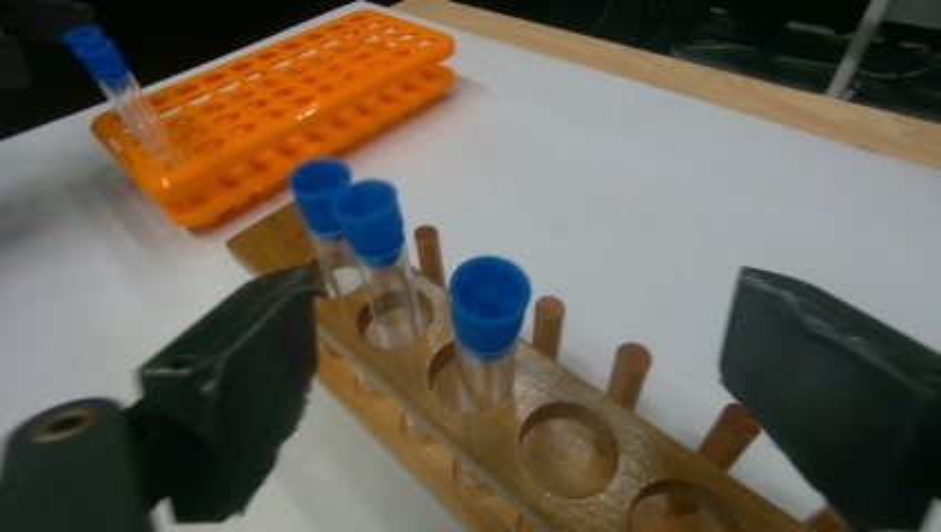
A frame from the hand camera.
Between the orange rack at <309, 94> and the blue-capped tube at <489, 280>, the greater distance from the camera belongs to the orange rack.
A grasp on the blue-capped tube at <489, 280> requires a jaw opening of about 1.3 cm.
The estimated distance from the orange rack at <309, 94> to the blue-capped tube at <489, 280> is 28.4 cm.
